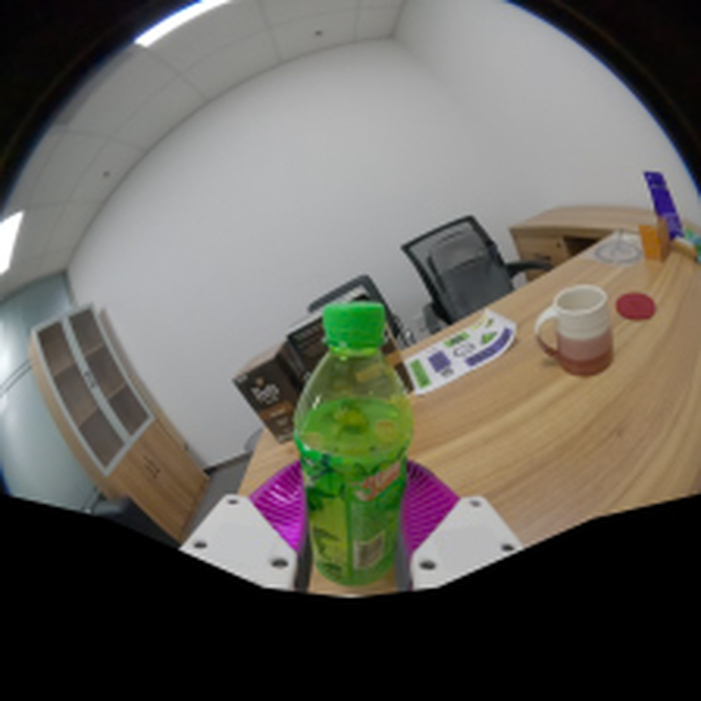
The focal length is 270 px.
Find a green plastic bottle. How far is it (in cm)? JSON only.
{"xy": [355, 420], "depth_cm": 9.5}
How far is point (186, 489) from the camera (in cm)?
169.8
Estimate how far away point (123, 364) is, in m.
1.736
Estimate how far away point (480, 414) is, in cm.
28.7
